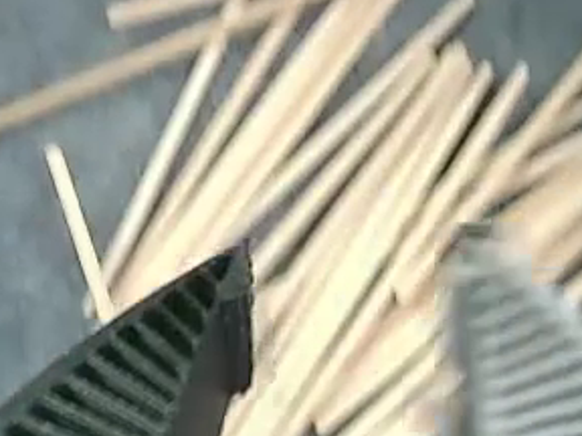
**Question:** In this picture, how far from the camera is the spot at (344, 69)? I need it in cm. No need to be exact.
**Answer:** Approximately 30 cm

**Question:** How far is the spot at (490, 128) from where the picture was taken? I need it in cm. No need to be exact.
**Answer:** Approximately 29 cm

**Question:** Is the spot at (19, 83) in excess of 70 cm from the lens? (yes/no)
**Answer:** No

